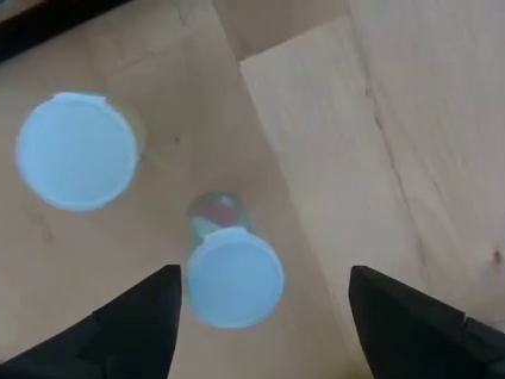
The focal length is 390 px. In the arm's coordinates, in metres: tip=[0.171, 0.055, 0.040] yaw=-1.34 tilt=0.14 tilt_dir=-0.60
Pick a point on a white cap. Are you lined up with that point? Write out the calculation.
White cap: pixel (235, 278)
Where the gripper would land: (273, 278)
Gap right in the image ≈ -0.011 m
Gap up in the image ≈ 0.005 m
Image right, in the arm's axes = (cos(yaw), sin(yaw)) = (cos(-1.34), sin(-1.34)) = (0.229, -0.973)
Image up, in the arm's axes = (-sin(yaw), cos(yaw)) = (0.973, 0.229)
Move = gap right * image right + gap up * image up = -0.011 * (0.229, -0.973) + 0.005 * (0.973, 0.229) = (0.002, 0.012) m
Target = tip + move = (0.171, 0.055) + (0.002, 0.012) = (0.173, 0.067) m
Length of the move = sqrt(0.002^2 + 0.012^2) = 0.012 m
Lined up (within 0.02 m)? 0.012 < 0.02, so yes
